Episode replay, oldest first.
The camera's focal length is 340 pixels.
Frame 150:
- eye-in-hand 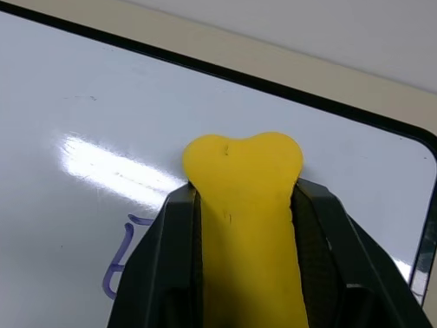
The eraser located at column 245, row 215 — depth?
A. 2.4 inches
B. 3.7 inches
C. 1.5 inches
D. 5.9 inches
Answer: B. 3.7 inches
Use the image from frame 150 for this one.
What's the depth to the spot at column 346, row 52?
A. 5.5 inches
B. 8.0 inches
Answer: A. 5.5 inches
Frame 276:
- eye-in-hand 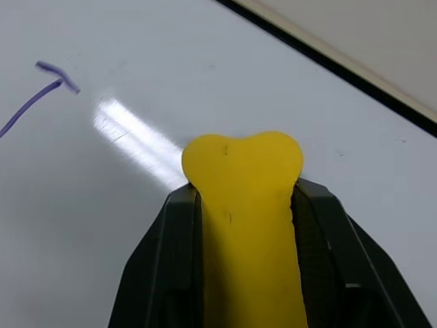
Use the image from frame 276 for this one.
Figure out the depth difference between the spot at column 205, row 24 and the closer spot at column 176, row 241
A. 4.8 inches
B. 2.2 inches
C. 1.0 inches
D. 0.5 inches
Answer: B. 2.2 inches
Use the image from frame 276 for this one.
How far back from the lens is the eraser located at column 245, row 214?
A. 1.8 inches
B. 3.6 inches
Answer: B. 3.6 inches
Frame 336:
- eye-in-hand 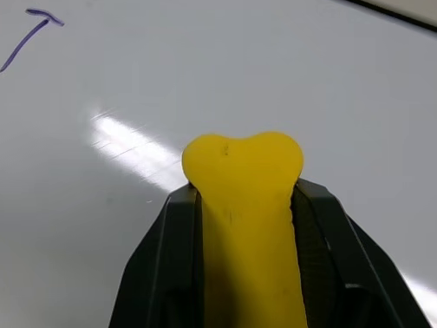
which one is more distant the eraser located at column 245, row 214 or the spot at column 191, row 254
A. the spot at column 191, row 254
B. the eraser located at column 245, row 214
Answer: B. the eraser located at column 245, row 214
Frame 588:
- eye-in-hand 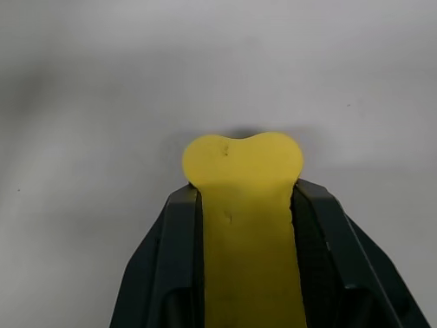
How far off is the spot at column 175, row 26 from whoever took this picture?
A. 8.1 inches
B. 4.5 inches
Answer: B. 4.5 inches
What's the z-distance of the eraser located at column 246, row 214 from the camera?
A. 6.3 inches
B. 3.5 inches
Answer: B. 3.5 inches
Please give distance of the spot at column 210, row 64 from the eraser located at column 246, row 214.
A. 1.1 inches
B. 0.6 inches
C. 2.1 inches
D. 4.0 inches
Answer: C. 2.1 inches
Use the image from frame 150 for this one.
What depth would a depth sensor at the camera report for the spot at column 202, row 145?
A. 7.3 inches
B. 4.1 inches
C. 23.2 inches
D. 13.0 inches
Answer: B. 4.1 inches
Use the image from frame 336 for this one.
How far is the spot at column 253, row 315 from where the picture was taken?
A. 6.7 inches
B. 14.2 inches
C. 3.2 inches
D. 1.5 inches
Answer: C. 3.2 inches
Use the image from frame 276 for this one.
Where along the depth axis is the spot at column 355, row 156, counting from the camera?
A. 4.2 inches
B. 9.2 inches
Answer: A. 4.2 inches
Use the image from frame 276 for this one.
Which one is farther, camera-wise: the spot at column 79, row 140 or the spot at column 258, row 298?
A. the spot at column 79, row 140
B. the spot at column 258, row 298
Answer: A. the spot at column 79, row 140
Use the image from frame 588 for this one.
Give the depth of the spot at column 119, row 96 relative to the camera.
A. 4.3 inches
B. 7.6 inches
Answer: A. 4.3 inches
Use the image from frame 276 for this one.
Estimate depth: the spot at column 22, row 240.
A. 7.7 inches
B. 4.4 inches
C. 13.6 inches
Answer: B. 4.4 inches
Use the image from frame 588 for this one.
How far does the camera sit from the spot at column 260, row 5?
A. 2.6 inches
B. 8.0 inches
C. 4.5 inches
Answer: C. 4.5 inches
